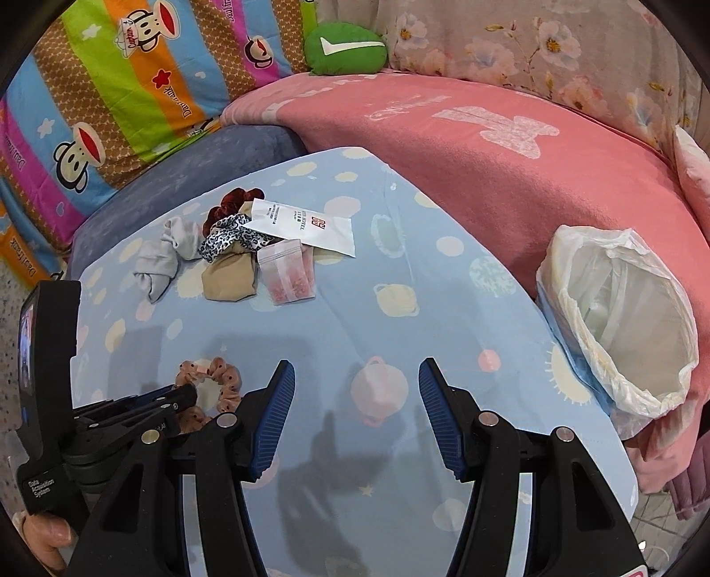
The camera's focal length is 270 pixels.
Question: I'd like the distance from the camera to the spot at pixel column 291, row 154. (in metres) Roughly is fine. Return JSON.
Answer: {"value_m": 0.68}

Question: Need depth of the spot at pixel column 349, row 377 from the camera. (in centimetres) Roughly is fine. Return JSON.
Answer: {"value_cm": 20}

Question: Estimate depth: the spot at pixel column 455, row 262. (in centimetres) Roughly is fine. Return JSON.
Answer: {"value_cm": 25}

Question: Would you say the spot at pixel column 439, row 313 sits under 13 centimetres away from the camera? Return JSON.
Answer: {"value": false}

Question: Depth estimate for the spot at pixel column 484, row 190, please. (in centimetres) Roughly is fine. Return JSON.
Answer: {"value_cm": 36}

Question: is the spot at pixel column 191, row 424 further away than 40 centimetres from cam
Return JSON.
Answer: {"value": false}

